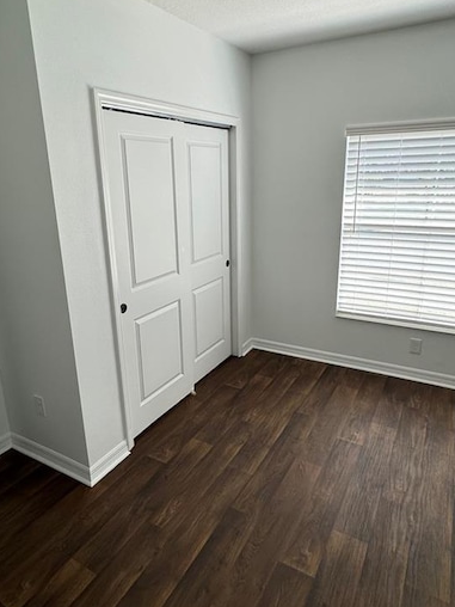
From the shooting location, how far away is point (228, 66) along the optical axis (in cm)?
304

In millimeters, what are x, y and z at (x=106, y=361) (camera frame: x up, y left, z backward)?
(-324, 700, -2312)

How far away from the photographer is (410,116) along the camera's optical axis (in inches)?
114

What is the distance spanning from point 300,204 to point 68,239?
213 cm

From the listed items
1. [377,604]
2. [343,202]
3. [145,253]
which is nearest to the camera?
[377,604]

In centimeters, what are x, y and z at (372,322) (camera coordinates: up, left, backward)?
(-14, -121, -344)

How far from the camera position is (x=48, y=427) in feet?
7.87

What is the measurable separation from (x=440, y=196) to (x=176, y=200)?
6.31 feet

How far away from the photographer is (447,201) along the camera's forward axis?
115 inches

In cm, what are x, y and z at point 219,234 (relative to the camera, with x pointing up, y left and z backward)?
(59, 8, -334)

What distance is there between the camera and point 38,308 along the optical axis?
2159 millimetres

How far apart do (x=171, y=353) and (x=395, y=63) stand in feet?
8.66

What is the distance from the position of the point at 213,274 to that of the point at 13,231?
1613 millimetres

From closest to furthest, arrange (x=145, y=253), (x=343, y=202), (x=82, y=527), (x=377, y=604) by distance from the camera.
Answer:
(x=377, y=604) < (x=82, y=527) < (x=145, y=253) < (x=343, y=202)

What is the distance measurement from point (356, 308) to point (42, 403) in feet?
8.32

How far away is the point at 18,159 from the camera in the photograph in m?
1.91

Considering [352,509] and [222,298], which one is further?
[222,298]

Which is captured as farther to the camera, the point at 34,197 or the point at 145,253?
the point at 145,253

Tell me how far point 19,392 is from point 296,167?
8.84 ft

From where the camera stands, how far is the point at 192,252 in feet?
9.90

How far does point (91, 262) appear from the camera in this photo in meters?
2.12

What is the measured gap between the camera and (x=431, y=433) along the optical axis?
2.74 metres

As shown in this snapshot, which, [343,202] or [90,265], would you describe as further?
[343,202]
